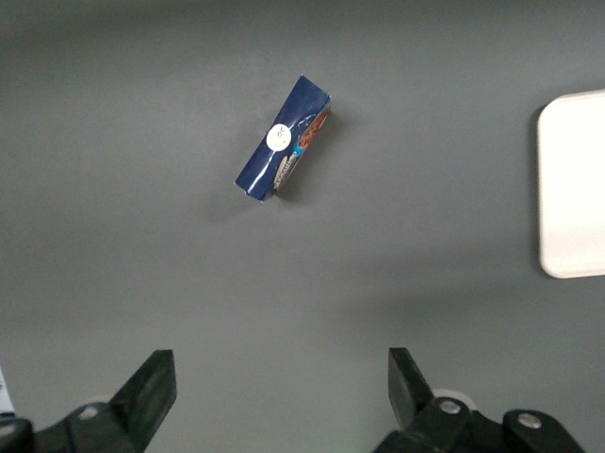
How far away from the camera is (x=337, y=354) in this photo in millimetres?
496

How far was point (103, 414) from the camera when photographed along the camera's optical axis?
0.10m

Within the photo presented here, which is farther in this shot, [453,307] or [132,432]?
[453,307]

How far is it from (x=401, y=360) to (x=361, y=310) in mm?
350

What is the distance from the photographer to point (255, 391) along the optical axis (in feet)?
1.71

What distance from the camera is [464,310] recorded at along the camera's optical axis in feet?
1.55

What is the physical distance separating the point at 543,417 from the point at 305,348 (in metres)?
0.42

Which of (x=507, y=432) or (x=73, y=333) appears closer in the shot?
(x=507, y=432)

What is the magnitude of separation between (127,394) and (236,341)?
0.40m

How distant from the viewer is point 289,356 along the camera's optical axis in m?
0.50

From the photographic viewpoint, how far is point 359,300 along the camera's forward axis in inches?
18.61

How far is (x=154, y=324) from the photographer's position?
501 mm

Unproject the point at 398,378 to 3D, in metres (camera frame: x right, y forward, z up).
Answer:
(0.033, 0.129, -0.052)

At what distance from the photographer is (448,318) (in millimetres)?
475

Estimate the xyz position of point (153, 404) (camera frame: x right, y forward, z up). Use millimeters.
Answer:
(-54, 130, -62)

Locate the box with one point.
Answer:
(284, 154)

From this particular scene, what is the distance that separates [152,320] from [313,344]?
0.727 feet
